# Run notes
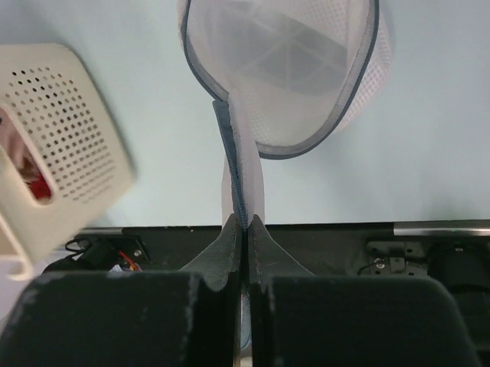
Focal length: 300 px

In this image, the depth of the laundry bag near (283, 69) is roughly 12.5 in.
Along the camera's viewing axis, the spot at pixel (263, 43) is 12.2 in out.
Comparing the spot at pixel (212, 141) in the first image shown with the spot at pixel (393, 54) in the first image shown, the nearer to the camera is the spot at pixel (393, 54) in the first image shown.
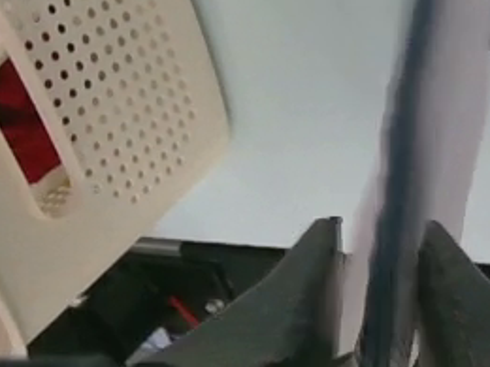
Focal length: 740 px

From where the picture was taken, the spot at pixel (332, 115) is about 17.5 in away.
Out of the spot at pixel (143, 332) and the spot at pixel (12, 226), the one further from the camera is the spot at pixel (143, 332).
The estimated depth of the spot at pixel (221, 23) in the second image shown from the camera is 18.0 in.
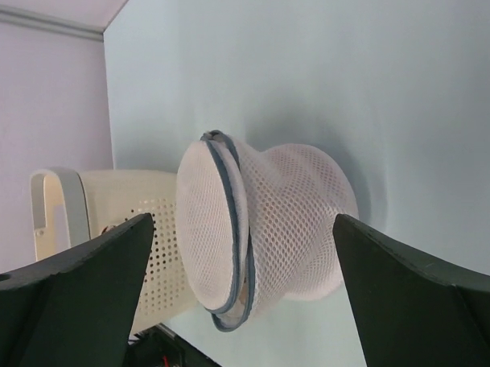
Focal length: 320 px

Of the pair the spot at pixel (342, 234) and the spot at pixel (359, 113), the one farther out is the spot at pixel (359, 113).
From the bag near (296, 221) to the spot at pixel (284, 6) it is 9.8 in.
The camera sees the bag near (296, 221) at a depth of 9.5 in.
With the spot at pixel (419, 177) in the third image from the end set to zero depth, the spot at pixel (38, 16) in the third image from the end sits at 3.1 in.
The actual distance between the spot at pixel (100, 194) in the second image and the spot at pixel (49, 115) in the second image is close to 2.1 in.
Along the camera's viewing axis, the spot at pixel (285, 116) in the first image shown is 13.3 in out.
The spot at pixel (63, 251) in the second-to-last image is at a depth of 15.4 in.
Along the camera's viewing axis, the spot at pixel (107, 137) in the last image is 35.1 in out.
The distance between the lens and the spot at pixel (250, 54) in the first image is 12.6 in.
